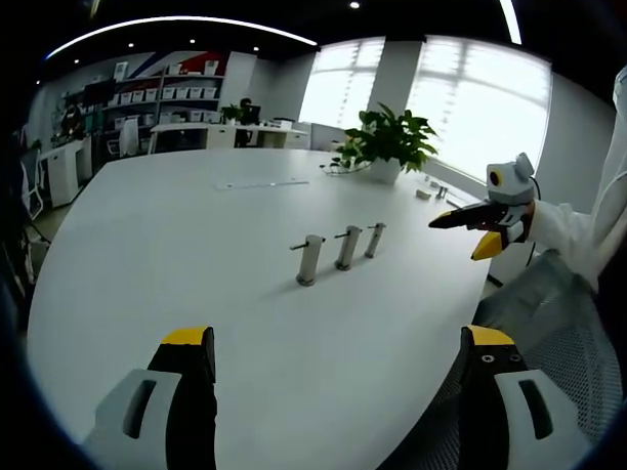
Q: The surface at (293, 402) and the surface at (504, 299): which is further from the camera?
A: the surface at (504, 299)
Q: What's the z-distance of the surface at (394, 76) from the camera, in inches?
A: 88 inches
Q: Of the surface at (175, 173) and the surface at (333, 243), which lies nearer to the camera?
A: the surface at (333, 243)
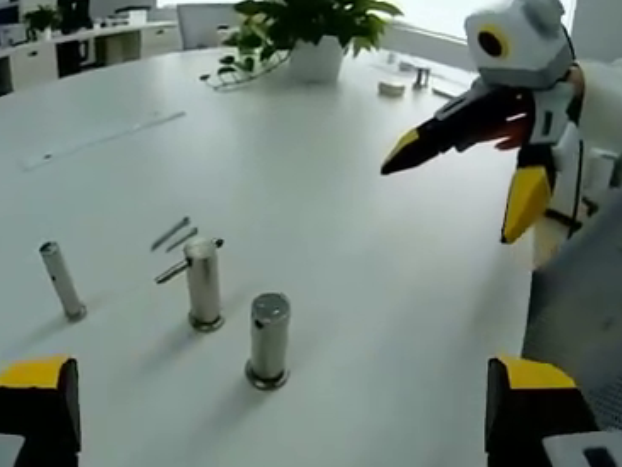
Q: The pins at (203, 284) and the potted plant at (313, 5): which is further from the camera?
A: the potted plant
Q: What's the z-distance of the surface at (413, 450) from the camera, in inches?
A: 7 inches
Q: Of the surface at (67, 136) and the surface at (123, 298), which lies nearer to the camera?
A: the surface at (123, 298)
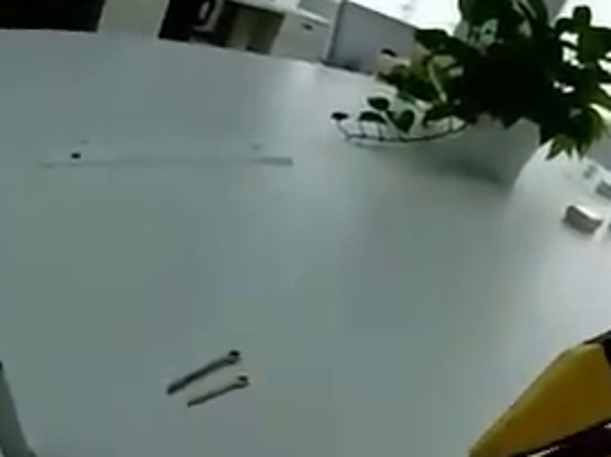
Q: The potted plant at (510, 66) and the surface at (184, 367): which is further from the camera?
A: the potted plant at (510, 66)
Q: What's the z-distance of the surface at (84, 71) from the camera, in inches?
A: 26 inches
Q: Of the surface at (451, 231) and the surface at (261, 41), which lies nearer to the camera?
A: the surface at (451, 231)
